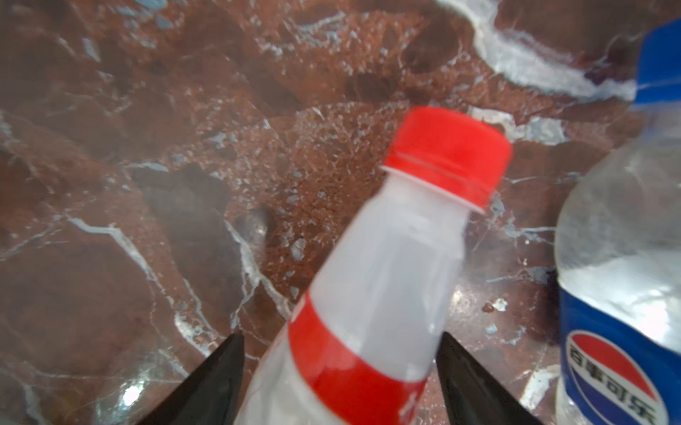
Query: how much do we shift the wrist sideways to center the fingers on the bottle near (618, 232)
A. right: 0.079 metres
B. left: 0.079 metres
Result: A. right: 0.079 metres
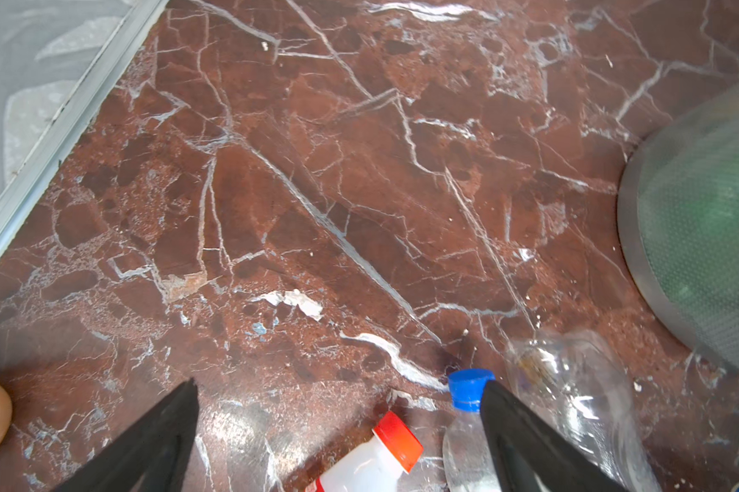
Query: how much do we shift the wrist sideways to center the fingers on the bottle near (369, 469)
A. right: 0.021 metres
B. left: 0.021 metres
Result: A. right: 0.021 metres
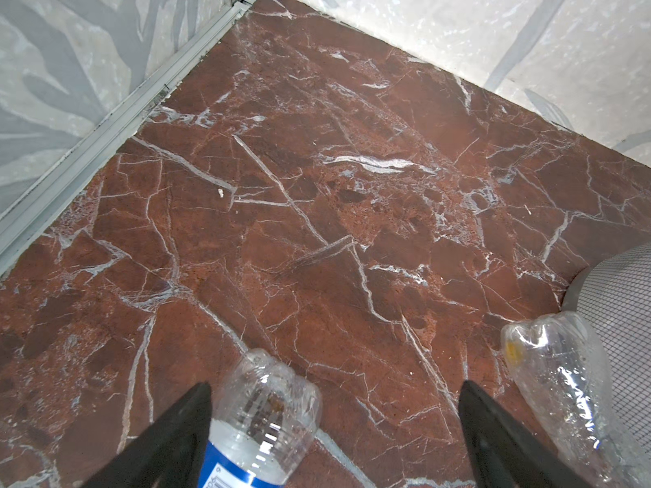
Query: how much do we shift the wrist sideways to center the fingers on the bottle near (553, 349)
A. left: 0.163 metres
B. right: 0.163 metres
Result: B. right: 0.163 metres
